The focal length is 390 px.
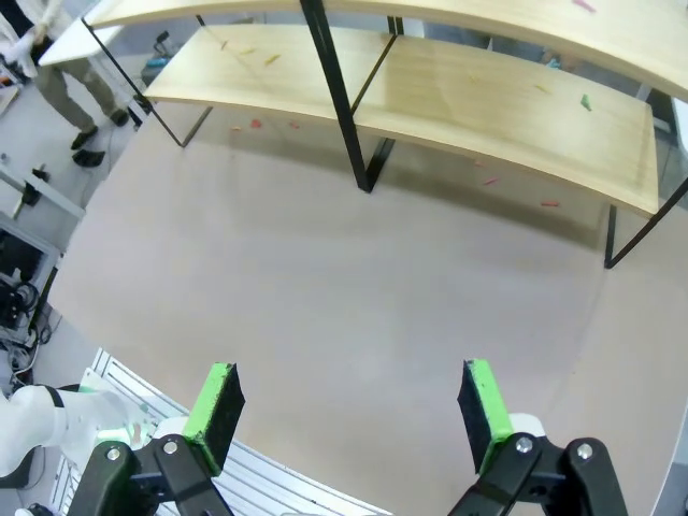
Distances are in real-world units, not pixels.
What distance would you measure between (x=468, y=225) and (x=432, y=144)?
0.168 metres

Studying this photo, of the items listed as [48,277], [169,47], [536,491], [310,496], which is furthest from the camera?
[48,277]

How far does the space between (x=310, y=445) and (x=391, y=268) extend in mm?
275

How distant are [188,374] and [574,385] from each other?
1.857 ft

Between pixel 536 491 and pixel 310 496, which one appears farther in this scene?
pixel 310 496

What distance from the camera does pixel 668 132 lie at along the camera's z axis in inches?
50.80

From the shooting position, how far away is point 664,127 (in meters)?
1.304

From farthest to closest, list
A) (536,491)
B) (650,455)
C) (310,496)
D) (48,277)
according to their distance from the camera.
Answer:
(48,277)
(310,496)
(650,455)
(536,491)

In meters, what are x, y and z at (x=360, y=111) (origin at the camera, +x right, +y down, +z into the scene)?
(0.020, -0.194, 0.464)

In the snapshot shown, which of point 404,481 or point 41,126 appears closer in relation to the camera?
point 404,481

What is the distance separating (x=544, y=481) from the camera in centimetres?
7.7

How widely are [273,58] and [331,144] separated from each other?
183 millimetres

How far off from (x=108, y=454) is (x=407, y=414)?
0.452m

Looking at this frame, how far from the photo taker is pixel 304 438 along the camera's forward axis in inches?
19.43

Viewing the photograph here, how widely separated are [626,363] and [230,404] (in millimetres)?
546

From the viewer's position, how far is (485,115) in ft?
1.407

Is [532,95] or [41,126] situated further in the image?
[41,126]

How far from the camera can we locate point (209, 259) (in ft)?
2.042

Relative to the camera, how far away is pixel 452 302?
1.711 ft

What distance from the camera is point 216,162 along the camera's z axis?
0.695 m

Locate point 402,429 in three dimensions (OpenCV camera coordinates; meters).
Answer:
(0.076, 0.215, 0.475)

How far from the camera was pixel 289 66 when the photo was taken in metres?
0.528

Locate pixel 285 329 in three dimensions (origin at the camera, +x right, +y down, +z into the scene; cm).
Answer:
(-8.6, 9.3, 55.5)
